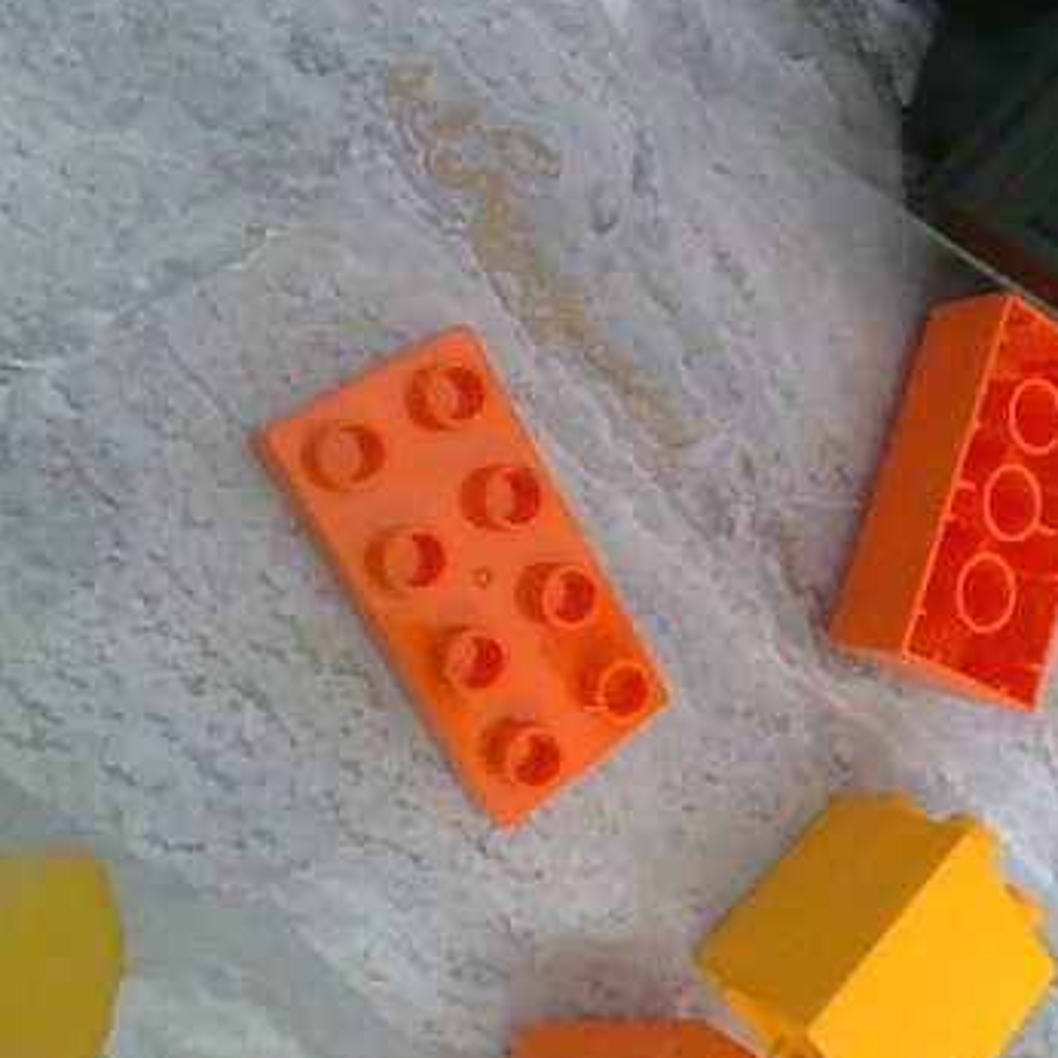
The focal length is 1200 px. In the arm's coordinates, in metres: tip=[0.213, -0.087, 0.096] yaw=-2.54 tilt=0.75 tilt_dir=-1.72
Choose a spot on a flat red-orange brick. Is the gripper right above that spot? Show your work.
Flat red-orange brick: at (469, 567)
Where the gripper would land: (382, 761)
Error right in the image ≈ 0.009 m
Error up in the image ≈ 0.027 m
Image right, in the arm's axes = (cos(yaw), sin(yaw)) = (cos(-2.54), sin(-2.54)) = (-0.824, -0.566)
Image up, in the arm's axes = (-sin(yaw), cos(yaw)) = (0.566, -0.824)
Move = error right × image right + error up × image up = 0.009 × (-0.824, -0.566) + 0.027 × (0.566, -0.824) = (0.008, -0.027) m
Target = tip + move = (0.213, -0.087) + (0.008, -0.027) = (0.221, -0.114) m
Length of the move = √(0.008² + (-0.027)²) = 0.028 m
Lined up (within 0.02 m)? 0.028 ≥ 0.02, so no
